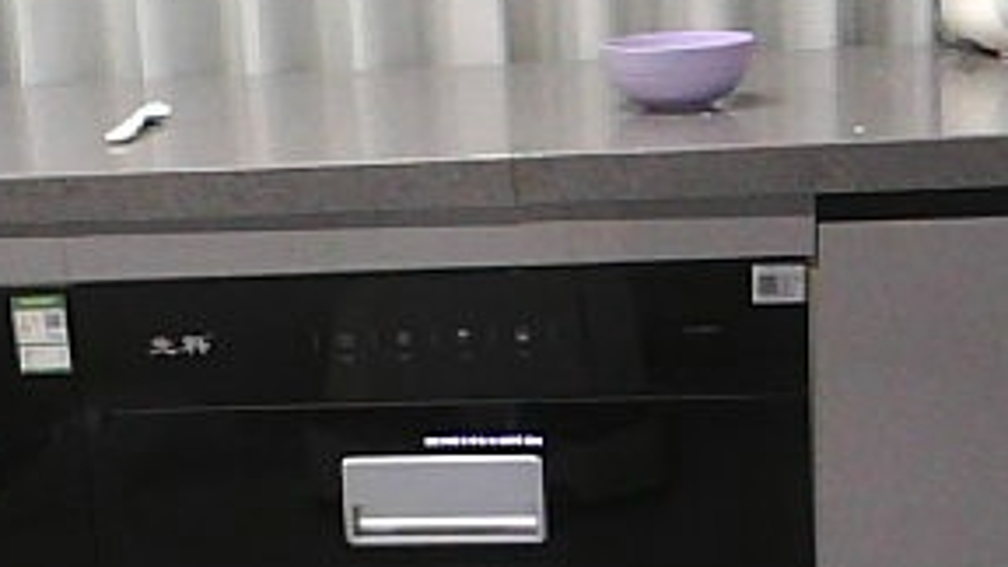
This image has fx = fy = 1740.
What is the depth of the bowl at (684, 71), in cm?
145.2
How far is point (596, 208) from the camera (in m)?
1.323
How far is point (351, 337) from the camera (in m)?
1.373
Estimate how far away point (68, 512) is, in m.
1.435
